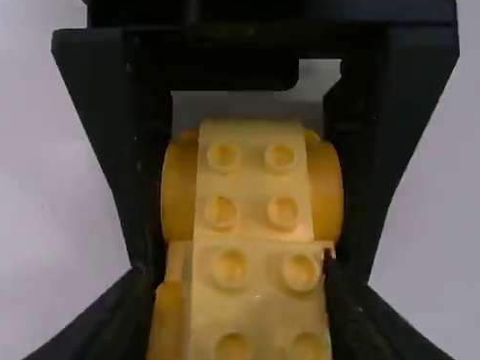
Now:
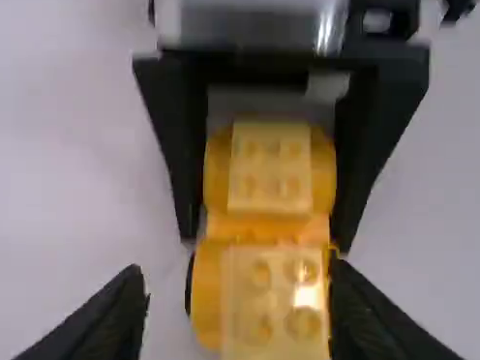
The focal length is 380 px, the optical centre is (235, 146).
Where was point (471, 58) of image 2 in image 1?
[477, 41]
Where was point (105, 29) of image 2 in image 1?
[38, 25]
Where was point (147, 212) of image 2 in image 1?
[89, 252]
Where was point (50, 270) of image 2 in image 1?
out of view
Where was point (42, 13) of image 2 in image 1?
out of view
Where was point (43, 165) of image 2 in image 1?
out of view
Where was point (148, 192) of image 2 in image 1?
[90, 225]
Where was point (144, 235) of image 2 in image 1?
[85, 285]
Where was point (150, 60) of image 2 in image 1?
[67, 36]
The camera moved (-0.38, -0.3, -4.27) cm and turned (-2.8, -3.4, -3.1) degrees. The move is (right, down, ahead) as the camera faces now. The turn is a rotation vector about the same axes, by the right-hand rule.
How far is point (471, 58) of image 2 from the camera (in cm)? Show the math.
Same point in image 1: (477, 41)
Lens distortion: small
With the camera's turn undone = (477, 41) rotated by (2.8, 3.4, 3.1) degrees = (520, 31)
Shift in x = 520 - 471 = 49 px
Pixels from centre = 520 - 235 = 285 px
Depth = (focal length * move right - pixels from centre * move ahead) / shift = (380 * (-0.38) - 285 * (-4.27)) / 49 = (-144.4 - (-1216.95)) / 49 = 1072.55 / 49 = 21.9 cm
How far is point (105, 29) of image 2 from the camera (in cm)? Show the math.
Same point in image 1: (38, 25)
Lens distortion: small
With the camera's turn undone = (38, 25) rotated by (2.8, 3.4, 3.1) degrees = (70, -2)
Shift in x = 70 - 105 = -35 px
Pixels from centre = 70 - 235 = -165 px
Depth = (focal length * move right - pixels from centre * move ahead) / shift = (380 * (-0.38) - (-165) * (-4.27)) / (-35) = (-144.4 - 704.55) / (-35) = -848.95 / (-35) = 24.3 cm
